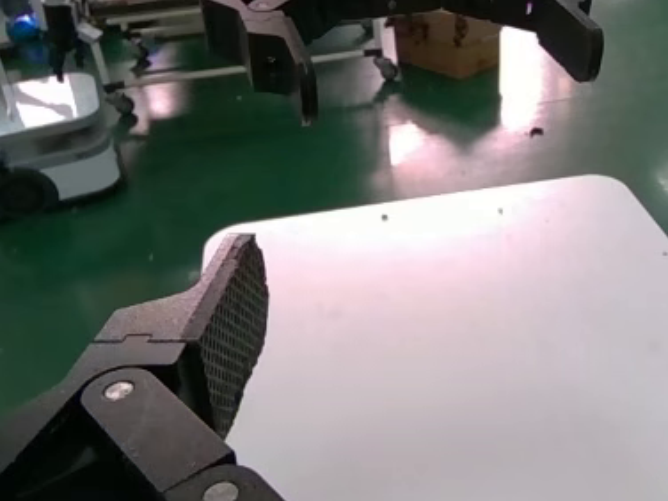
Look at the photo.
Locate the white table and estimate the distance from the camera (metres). [484, 350], 0.8 m
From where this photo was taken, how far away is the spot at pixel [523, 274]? It's 0.9 m away.
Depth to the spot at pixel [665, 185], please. 2.1 m from the camera.
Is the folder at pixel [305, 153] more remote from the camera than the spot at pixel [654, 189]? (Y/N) I can't spot any folder.
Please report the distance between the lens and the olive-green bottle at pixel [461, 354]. I don't see any olive-green bottle in this image.
